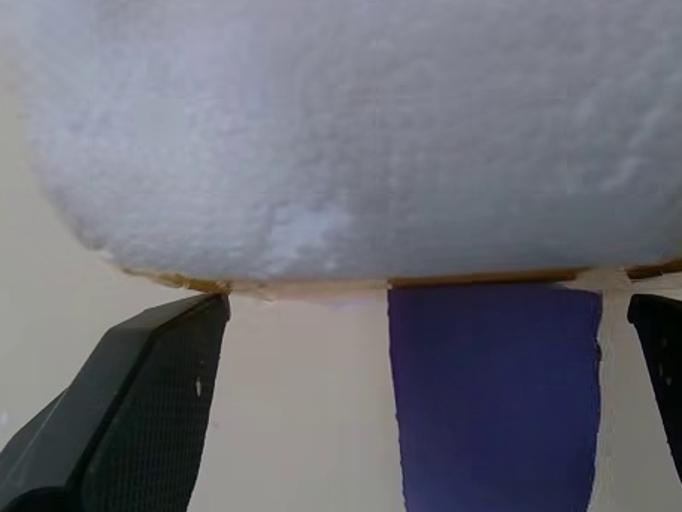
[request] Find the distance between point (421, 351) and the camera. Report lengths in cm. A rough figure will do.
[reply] Roughly 9 centimeters from the viewpoint.
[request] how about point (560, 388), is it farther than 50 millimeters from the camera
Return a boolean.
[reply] true
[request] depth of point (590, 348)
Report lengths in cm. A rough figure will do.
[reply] Maybe 9 centimeters.
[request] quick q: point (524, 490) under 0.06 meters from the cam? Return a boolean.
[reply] false
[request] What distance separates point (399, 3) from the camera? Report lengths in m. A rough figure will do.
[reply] About 0.06 meters.
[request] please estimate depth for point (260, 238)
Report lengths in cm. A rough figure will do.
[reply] 7 centimeters or so.
